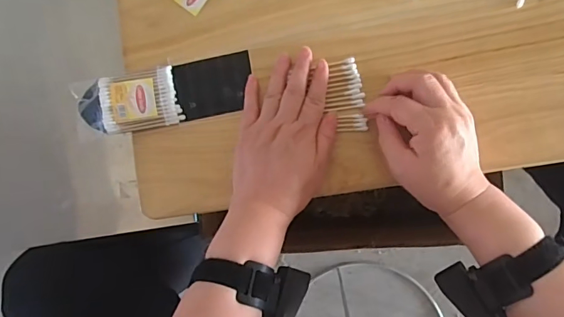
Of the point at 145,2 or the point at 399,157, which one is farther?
the point at 145,2

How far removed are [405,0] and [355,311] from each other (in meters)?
0.684

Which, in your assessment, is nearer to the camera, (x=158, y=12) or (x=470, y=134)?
(x=470, y=134)

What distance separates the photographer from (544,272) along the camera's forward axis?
33.3cm

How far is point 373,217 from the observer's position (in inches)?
31.57

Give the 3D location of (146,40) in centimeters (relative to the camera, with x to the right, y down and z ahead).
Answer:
(-14.3, -12.5, 45.9)

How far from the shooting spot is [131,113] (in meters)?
0.441

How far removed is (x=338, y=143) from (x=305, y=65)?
0.085m

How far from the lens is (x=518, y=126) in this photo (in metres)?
0.418

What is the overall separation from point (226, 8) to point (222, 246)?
0.811 ft

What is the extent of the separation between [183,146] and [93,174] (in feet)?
0.435

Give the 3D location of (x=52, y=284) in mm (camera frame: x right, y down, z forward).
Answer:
(-269, 147, 519)

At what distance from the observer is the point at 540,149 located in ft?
1.361

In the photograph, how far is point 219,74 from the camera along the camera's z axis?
452 mm

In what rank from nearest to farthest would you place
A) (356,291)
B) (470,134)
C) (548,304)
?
(548,304), (470,134), (356,291)

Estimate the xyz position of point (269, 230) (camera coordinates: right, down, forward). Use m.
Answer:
(-0.011, 0.063, 0.381)

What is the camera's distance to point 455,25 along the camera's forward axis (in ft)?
1.409

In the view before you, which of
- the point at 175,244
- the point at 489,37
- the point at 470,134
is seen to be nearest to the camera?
the point at 470,134

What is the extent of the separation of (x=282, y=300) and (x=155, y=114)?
222mm

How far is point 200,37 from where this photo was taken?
0.454 m

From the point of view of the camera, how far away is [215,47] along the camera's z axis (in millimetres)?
451

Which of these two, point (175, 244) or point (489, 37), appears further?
point (175, 244)

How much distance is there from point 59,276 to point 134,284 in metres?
0.092
